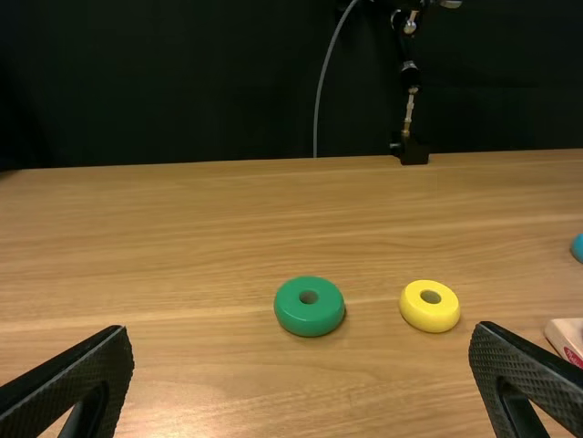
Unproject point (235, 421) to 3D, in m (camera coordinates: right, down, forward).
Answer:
(-0.037, 0.128, 0.222)

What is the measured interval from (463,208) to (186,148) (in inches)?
19.27

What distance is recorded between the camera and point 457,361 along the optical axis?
26.0cm

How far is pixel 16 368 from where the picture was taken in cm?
25.5

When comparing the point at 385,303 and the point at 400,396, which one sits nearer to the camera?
the point at 400,396

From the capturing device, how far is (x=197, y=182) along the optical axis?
20.85 inches

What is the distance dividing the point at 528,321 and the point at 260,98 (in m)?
0.527

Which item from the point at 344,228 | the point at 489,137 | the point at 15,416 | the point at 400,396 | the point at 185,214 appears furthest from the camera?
the point at 489,137

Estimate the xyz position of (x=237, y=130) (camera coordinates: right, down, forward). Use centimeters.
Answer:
(-10.7, -16.3, 66.7)

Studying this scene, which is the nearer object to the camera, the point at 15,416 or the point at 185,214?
the point at 15,416

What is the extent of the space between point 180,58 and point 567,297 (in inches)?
24.53

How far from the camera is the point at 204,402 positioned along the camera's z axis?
232 mm

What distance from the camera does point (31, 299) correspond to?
31.6 cm

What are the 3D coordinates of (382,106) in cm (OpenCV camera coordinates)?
(16.6, -21.0, 67.4)

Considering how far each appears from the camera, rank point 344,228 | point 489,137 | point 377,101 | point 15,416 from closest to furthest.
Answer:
point 15,416 → point 344,228 → point 377,101 → point 489,137

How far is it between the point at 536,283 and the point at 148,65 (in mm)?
631

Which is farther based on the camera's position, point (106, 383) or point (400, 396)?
point (400, 396)

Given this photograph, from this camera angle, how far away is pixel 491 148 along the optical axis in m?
0.743

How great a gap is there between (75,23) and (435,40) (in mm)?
607

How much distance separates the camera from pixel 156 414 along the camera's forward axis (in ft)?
0.741

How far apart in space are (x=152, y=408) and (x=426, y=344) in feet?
0.661

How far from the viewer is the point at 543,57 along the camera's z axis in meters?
0.662

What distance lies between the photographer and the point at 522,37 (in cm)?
64.3
